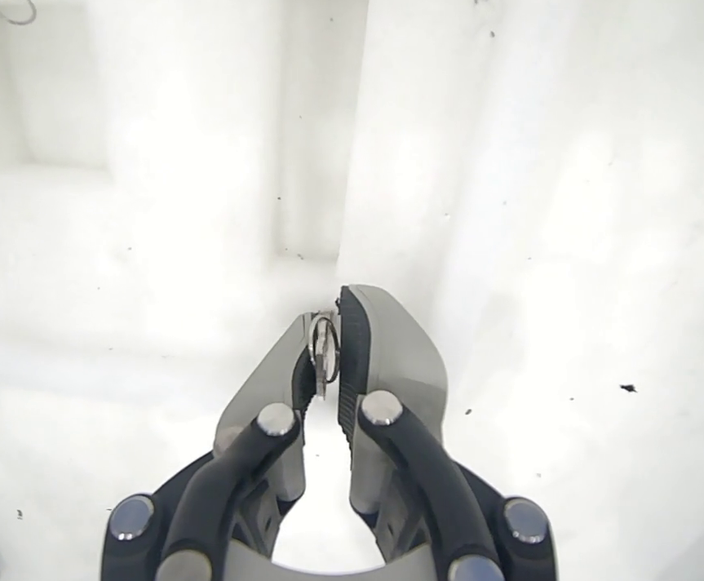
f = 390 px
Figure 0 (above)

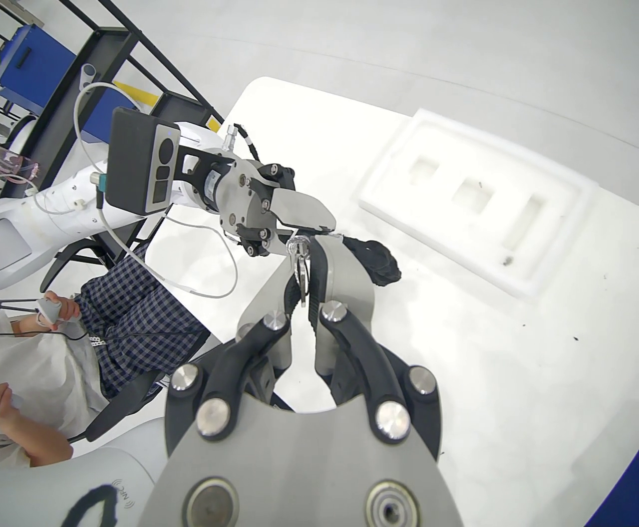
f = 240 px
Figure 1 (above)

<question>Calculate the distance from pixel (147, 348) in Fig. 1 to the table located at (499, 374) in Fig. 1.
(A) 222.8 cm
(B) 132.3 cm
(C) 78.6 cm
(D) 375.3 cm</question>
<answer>C</answer>
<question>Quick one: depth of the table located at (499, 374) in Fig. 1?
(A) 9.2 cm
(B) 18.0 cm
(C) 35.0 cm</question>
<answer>C</answer>
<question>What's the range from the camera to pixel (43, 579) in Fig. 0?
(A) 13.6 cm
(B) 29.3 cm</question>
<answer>B</answer>
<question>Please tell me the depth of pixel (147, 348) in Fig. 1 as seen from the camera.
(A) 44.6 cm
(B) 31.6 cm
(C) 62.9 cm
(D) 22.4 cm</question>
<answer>C</answer>
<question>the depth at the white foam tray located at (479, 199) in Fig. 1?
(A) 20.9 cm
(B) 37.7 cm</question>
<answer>B</answer>
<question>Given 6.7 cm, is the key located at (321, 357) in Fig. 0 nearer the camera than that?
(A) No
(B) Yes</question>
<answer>A</answer>
